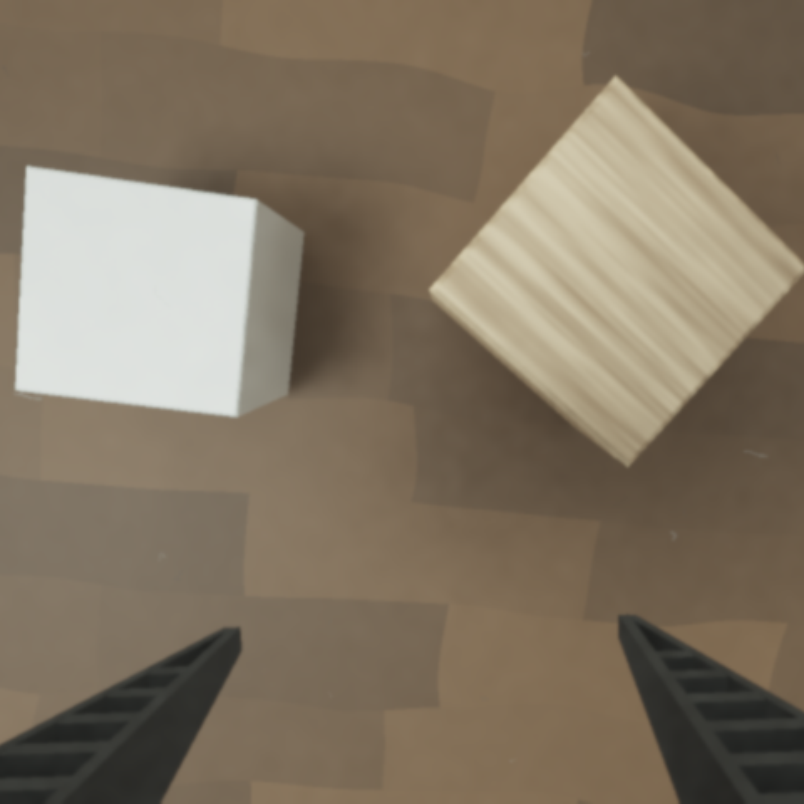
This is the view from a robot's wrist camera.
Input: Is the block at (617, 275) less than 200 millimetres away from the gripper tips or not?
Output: Yes
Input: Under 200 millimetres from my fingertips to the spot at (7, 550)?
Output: Yes
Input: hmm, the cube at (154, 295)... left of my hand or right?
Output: left
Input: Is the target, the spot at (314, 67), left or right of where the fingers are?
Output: left
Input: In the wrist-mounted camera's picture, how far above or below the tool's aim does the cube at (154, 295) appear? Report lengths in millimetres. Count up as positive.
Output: 68
